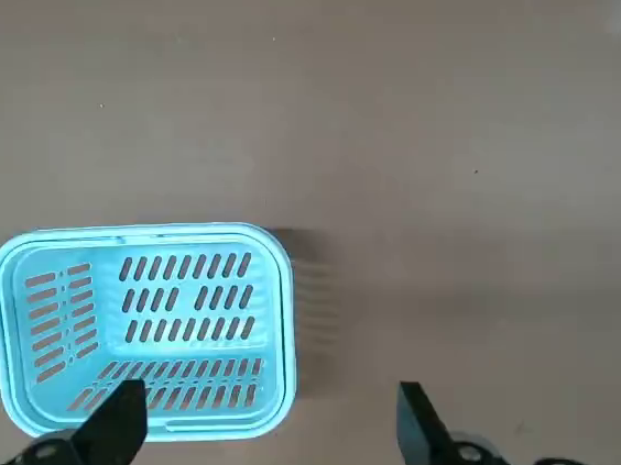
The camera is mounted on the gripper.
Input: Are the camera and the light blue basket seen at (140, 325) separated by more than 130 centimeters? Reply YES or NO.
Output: NO.
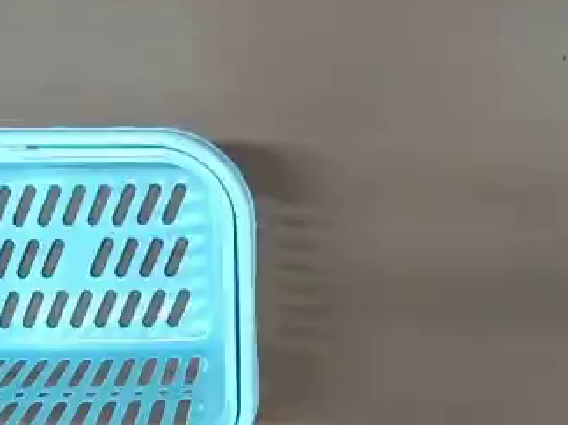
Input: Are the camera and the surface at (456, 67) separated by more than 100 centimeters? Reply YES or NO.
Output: NO.
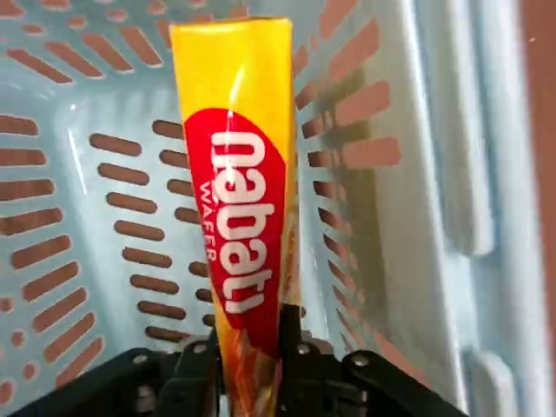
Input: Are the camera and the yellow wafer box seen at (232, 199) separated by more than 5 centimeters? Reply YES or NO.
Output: YES.
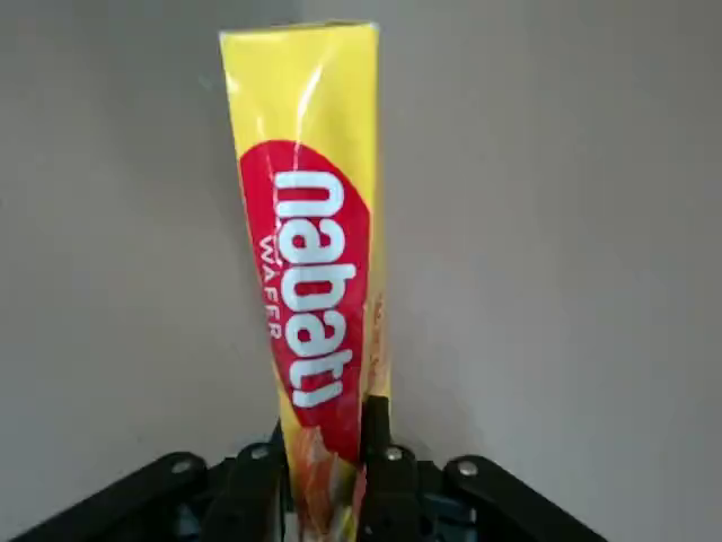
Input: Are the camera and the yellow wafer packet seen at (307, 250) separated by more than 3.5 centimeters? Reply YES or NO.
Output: YES.
